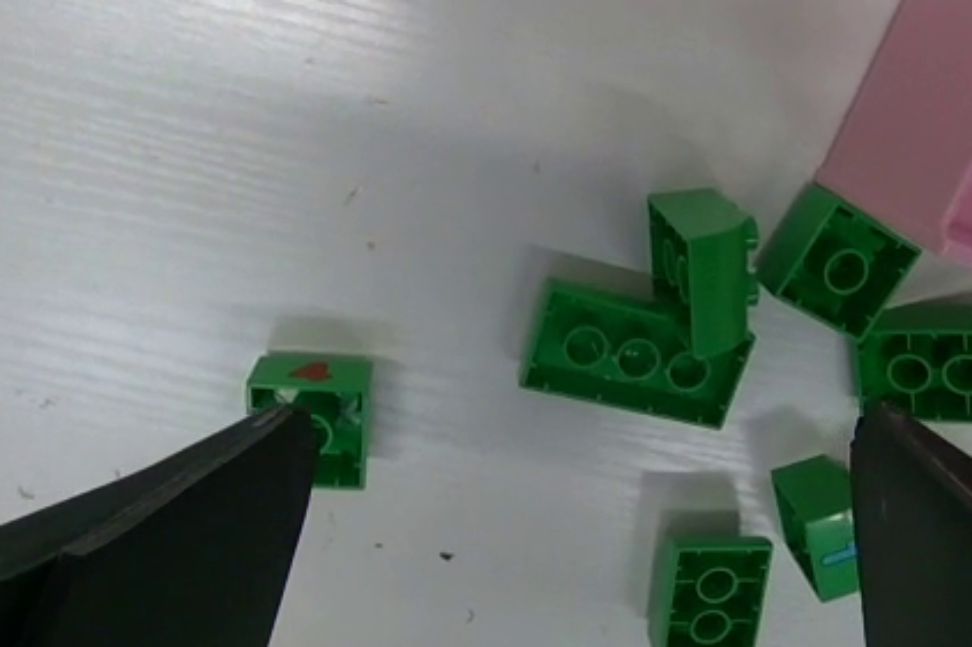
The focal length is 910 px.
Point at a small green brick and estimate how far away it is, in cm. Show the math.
Pixel: (708, 592)
Endpoints: (650, 603), (761, 603)
Span in the image = 761 − 650 = 111 px
Real span ≈ 3.5 cm
Depth = focal length × real span ÷ span in the image = 910 × 3.5 ÷ 111 = 28.7 cm
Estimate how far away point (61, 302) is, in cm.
24.3
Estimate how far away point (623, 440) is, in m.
0.283
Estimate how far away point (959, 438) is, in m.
0.302
